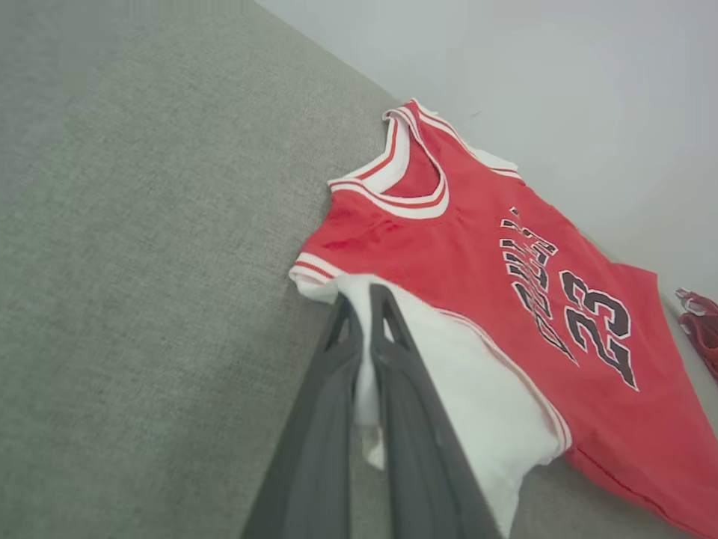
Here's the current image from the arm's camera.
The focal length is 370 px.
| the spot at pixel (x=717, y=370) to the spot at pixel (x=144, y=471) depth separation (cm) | 36 |
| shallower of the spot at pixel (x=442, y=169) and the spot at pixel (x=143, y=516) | spot at pixel (x=143, y=516) |
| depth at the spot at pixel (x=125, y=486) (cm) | 11 |
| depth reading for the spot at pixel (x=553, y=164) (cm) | 67 |
